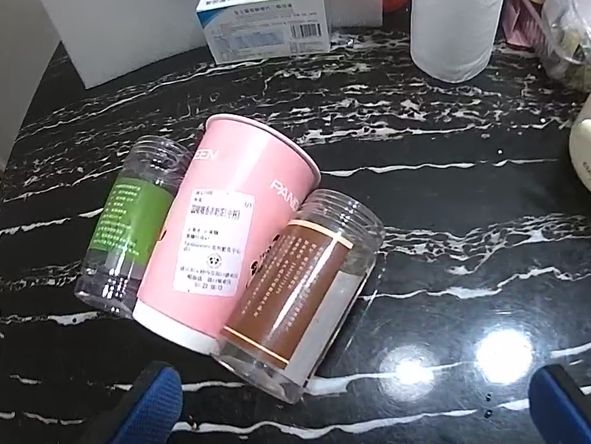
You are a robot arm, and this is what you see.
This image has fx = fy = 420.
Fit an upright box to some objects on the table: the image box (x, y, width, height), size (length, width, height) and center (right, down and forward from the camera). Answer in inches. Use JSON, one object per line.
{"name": "pink paper cup", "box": [133, 114, 188, 241], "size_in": [5.4, 2.6, 3.3], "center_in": [-1.7, 0.6, 10.5]}

